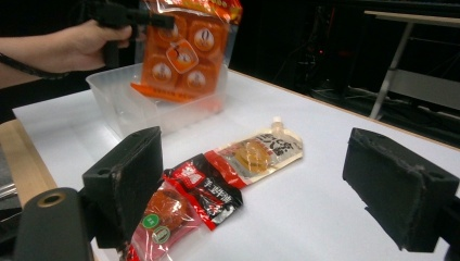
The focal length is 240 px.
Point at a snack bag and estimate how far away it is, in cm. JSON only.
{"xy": [187, 50], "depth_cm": 44.9}
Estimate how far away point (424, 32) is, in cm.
138.7
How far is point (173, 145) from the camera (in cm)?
40.2
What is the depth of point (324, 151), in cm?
39.5
